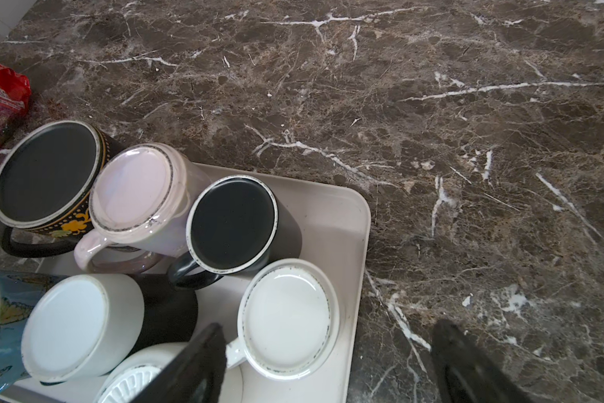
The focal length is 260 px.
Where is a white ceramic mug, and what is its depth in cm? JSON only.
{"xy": [148, 185], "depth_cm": 21.5}
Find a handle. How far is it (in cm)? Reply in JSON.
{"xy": [185, 263], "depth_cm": 22.4}
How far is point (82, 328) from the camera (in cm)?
19.5
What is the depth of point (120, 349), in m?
0.20
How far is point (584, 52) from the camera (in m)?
0.36
